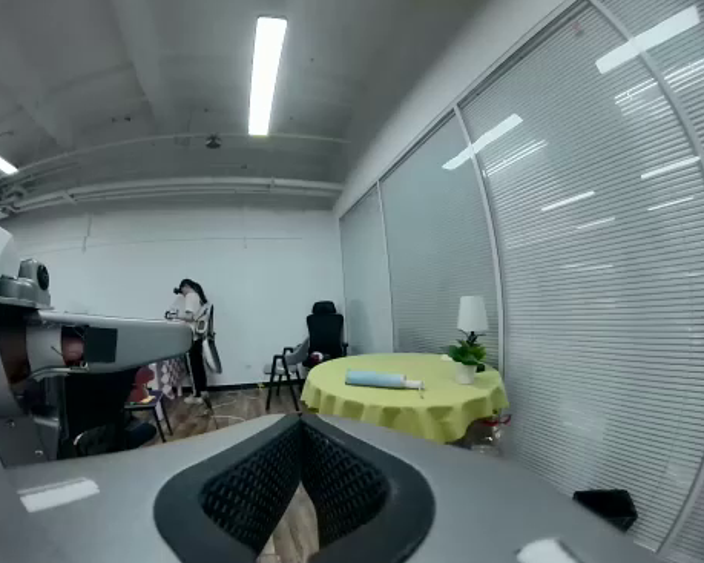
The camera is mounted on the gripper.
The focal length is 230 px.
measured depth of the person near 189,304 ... 2.26 m
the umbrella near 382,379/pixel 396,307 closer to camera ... the umbrella near 382,379
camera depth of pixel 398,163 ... 2.08 m
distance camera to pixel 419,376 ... 1.10 m
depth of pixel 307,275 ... 3.30 m
